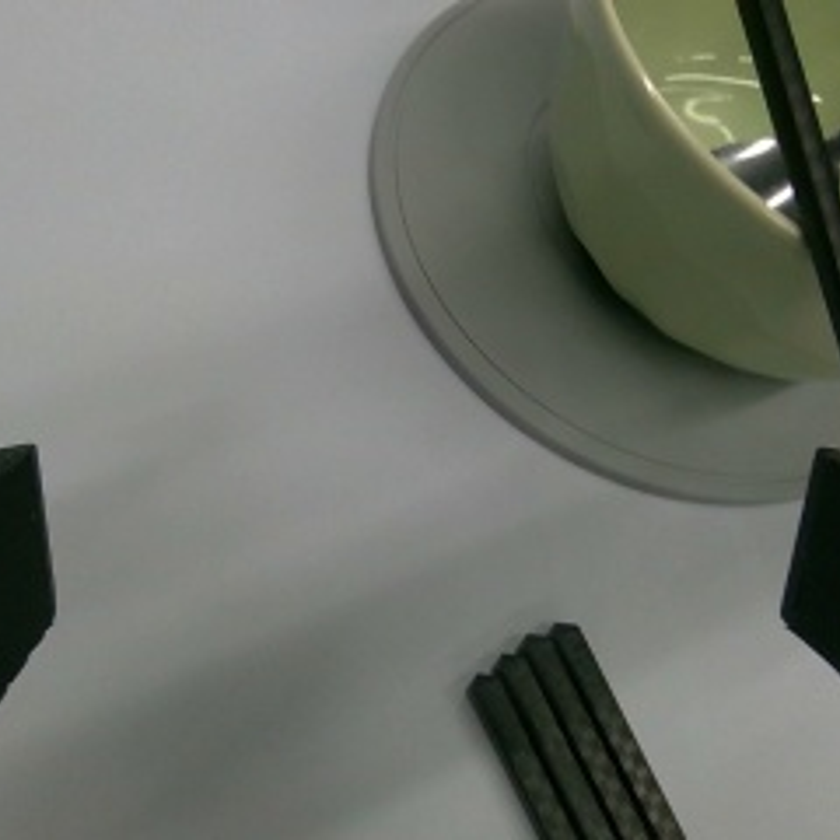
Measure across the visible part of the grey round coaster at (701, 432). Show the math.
Real size ≈ 13.8 cm
Edges: (409, 53), (742, 503)
Apparent size = √((742 − 409)² + (503 − 53)²) = 560 px
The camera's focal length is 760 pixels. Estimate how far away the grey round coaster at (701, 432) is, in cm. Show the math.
Distance from the camera = focal length × real size ÷ apparent size = 760 × 13.8 ÷ 560 = 18.7 cm
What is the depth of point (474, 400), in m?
0.170
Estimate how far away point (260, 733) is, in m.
0.140
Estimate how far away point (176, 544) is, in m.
0.150
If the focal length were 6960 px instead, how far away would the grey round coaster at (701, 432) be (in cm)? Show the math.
Distance from the camera = focal length × real size ÷ apparent size = 6960 × 13.8 ÷ 560 = 171.5 cm
